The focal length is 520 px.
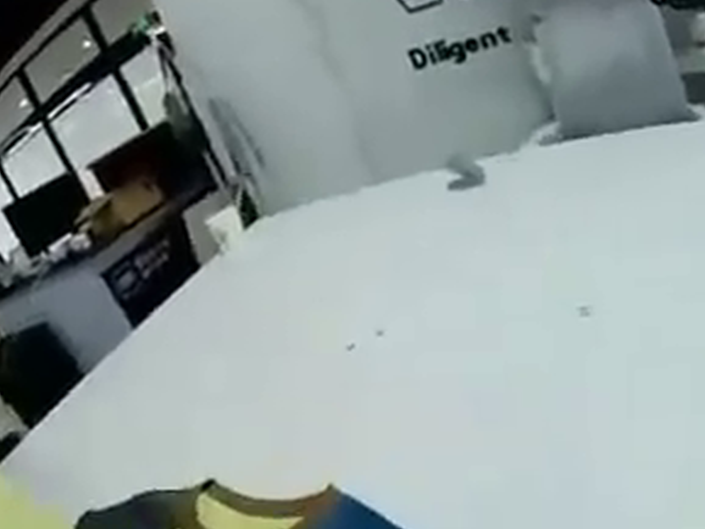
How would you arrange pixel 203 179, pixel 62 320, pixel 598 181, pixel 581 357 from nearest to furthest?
1. pixel 581 357
2. pixel 598 181
3. pixel 62 320
4. pixel 203 179

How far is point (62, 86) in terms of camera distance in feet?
12.242

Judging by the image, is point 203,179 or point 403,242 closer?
point 403,242

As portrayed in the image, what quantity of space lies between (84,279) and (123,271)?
0.616ft

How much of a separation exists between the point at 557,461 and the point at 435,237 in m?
0.448

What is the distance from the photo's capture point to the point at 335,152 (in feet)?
8.702

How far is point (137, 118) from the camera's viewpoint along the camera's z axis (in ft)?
12.065

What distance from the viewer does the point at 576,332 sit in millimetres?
414

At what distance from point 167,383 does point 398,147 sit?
7.737ft

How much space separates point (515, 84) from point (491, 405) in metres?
2.423

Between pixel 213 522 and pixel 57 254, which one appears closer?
pixel 213 522

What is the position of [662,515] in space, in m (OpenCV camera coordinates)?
(0.184, 0.131, 0.230)

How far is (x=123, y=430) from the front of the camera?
21.09 inches

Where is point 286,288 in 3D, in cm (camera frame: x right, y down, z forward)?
(-9.6, 3.6, 74.8)

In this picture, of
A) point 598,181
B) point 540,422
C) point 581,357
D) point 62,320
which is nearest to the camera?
point 540,422

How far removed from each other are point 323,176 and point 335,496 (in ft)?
8.132

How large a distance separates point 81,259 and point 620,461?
233.2cm

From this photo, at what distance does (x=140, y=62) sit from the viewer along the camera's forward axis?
3.449 m

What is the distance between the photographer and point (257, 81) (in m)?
2.552

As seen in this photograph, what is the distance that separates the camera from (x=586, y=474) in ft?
0.924

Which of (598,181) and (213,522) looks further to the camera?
(598,181)

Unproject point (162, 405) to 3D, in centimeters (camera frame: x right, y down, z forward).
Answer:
(-22.0, 16.4, 55.5)

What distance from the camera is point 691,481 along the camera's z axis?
24.0 cm
